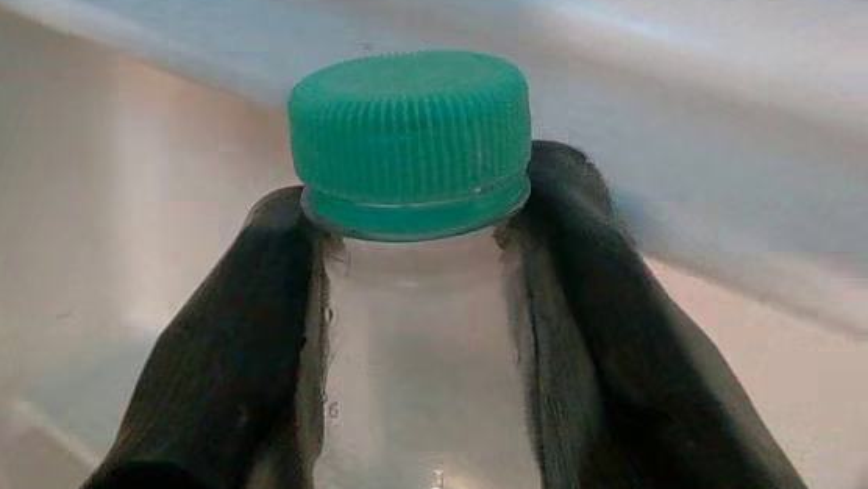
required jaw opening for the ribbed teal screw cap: 2.9 cm
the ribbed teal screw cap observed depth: 6.9 cm
